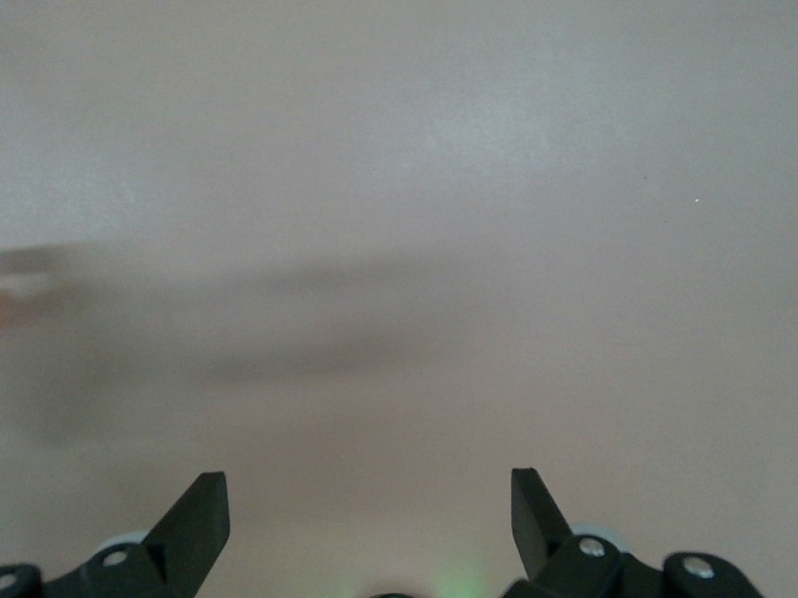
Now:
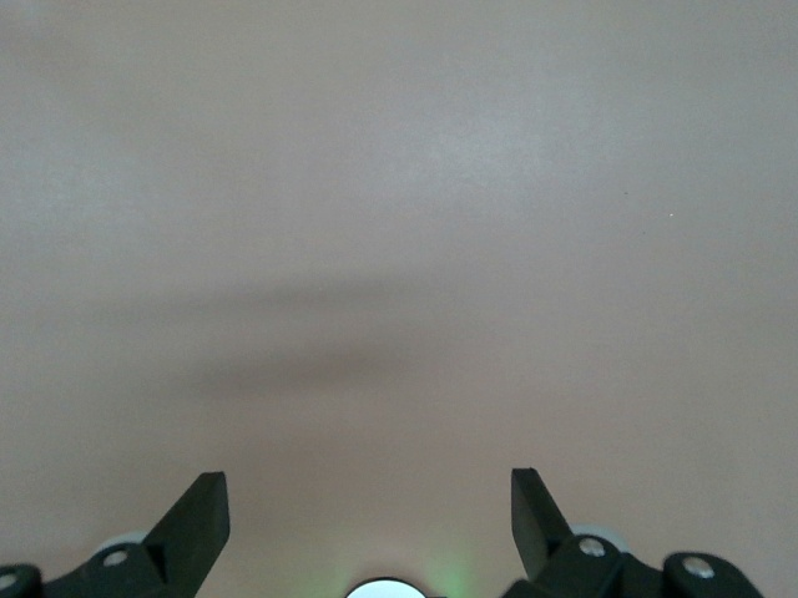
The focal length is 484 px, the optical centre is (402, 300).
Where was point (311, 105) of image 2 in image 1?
[292, 92]
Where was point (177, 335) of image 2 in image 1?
[163, 346]
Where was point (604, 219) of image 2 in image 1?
[620, 208]
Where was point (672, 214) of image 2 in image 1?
[697, 200]
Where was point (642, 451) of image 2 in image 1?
[665, 457]
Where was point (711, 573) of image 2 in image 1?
on the gripper
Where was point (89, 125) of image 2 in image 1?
[54, 124]
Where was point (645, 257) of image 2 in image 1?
[666, 248]
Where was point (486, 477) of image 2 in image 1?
[497, 487]
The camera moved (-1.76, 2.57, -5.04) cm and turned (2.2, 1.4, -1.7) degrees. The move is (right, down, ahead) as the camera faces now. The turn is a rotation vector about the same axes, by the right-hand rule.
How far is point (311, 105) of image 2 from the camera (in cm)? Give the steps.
In image 1: (292, 92)
Lens distortion: small
Without the rotation = (292, 92) rotated by (-2.2, -1.4, 1.7) degrees = (287, 109)
Shift in x = 287 - 311 = -24 px
Pixels from centre = 287 - 402 = -115 px
Depth = (focal length * move right - pixels from centre * move ahead) / shift = (484 * (-1.76) - (-115) * (-5.04)) / (-24) = (-851.84 - 579.6) / (-24) = -1431.44 / (-24) = 59.6 cm
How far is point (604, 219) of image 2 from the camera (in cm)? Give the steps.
In image 1: (620, 208)
Lens distortion: small
Without the rotation = (620, 208) rotated by (-2.2, -1.4, 1.7) degrees = (607, 234)
Shift in y = 234 - 219 = 15 px
Pixels from centre = 234 - 300 = -66 px
Depth = (focal length * move down - pixels from centre * move ahead) / shift = (484 * 2.57 - (-66) * (-5.04)) / 15 = (1243.88 - 332.64) / 15 = 911.24 / 15 = 60.7 cm
